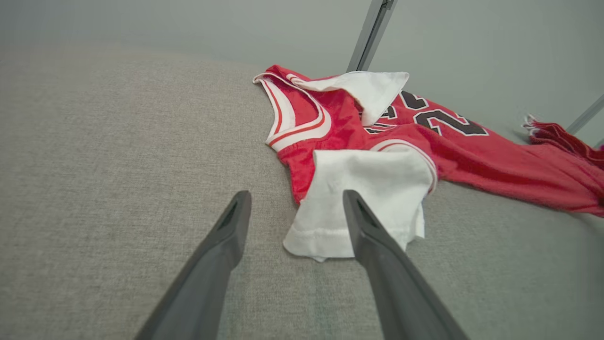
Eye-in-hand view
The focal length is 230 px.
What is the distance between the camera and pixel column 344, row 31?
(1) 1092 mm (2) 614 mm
2
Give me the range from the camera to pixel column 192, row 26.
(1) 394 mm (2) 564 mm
2
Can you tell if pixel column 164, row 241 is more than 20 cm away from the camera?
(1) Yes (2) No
2
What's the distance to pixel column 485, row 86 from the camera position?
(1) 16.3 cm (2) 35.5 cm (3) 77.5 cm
3
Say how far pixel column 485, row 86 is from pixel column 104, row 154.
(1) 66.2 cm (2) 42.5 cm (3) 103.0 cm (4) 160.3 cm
3
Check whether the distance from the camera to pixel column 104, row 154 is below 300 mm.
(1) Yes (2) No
1
